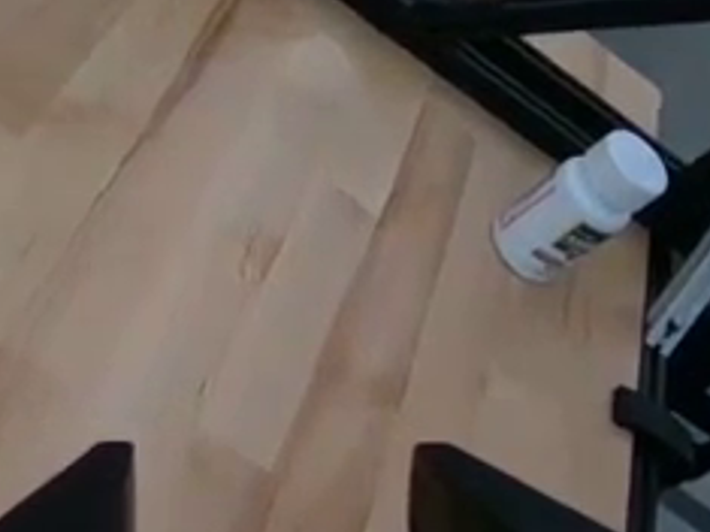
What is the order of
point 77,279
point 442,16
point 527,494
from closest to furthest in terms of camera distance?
point 527,494 → point 77,279 → point 442,16

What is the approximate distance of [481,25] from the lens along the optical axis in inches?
26.32

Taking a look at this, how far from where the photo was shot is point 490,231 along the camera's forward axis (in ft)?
2.078

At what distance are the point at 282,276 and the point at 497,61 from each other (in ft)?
0.946

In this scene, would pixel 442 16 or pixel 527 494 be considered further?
pixel 442 16

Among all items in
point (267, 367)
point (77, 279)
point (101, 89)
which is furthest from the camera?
point (101, 89)

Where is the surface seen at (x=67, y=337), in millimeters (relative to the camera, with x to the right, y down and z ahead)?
(-125, 31, 412)

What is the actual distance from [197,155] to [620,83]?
17.18 inches

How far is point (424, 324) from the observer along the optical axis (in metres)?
0.550

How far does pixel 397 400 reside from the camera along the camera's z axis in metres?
0.508

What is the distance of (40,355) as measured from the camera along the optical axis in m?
0.399

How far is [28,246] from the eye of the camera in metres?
0.425

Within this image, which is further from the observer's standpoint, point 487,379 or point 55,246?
point 487,379

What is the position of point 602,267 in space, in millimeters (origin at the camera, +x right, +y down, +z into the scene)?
(160, 2, 685)

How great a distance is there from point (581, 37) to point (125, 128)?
46.0 cm

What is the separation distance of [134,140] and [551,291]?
283mm

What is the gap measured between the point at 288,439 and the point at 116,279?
10.9 cm

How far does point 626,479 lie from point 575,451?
3.8cm

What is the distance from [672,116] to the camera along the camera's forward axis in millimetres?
2811

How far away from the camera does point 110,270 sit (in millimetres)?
444

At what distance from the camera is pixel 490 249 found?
2.047 feet

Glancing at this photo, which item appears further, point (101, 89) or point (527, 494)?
point (101, 89)

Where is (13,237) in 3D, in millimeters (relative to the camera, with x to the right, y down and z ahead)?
(-152, -13, 421)
